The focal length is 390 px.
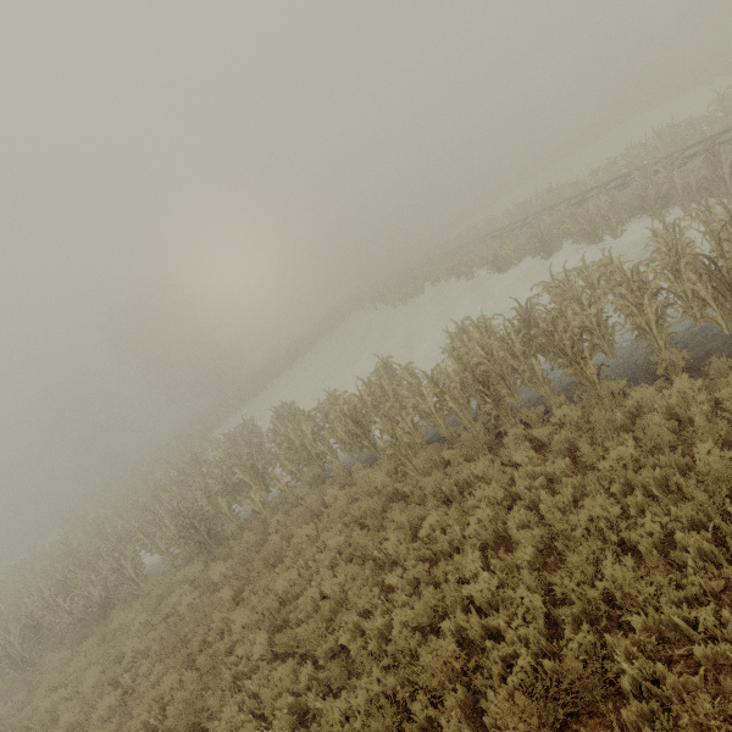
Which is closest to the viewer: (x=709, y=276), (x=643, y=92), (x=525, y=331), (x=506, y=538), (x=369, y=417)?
(x=506, y=538)

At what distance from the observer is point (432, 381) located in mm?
10809

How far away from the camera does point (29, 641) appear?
49.0 ft

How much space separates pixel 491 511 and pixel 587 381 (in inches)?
117

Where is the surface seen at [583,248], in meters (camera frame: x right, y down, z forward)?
(9.56, -5.16, 17.41)

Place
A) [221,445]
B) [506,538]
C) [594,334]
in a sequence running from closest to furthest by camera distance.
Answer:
[506,538] → [594,334] → [221,445]

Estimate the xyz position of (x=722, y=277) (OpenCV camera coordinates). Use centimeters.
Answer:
(610, -150, 679)

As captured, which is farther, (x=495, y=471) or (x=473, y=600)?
(x=495, y=471)

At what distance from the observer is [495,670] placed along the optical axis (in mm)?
4451

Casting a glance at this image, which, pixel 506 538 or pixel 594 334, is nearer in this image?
pixel 506 538

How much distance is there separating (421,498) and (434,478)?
53 cm

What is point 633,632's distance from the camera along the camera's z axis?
13.9ft

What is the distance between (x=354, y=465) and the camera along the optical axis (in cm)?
1117

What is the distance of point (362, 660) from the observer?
5.87m

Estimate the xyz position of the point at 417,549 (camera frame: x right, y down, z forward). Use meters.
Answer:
(0.94, 3.38, 7.13)

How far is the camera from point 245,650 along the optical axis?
7358mm

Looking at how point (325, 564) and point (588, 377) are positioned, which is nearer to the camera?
point (588, 377)

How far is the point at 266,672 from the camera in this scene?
21.6 ft

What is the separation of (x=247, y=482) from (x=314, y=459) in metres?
3.08

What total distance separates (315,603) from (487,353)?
21.2 ft

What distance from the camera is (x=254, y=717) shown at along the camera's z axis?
6.23 m
